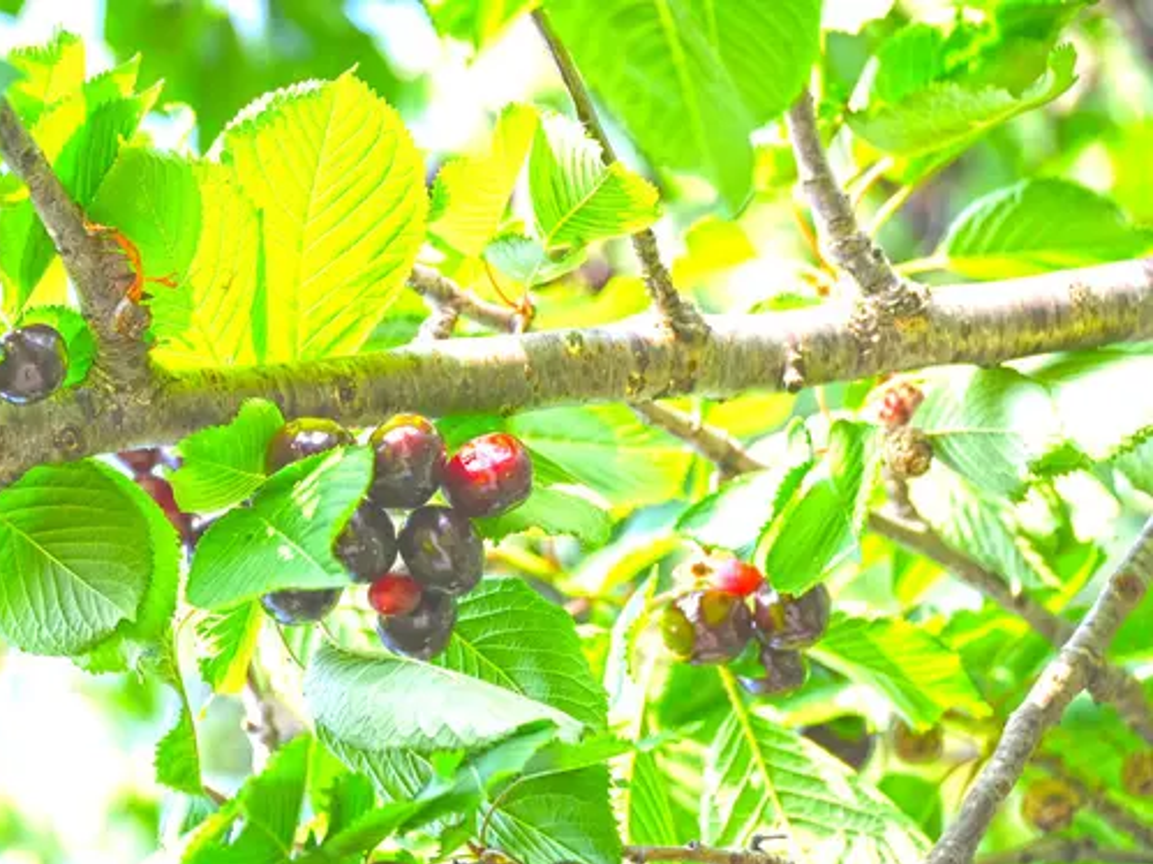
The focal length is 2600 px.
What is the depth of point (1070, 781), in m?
0.806
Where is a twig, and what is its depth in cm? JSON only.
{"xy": [641, 239], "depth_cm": 60.4}
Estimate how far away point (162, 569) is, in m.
0.571
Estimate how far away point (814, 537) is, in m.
0.638
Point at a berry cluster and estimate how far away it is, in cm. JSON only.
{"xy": [421, 532], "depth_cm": 55.3}
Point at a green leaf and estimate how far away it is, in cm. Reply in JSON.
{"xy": [326, 213], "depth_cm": 58.8}
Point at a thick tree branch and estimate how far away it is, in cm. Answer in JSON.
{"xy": [82, 257], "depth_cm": 52.3}
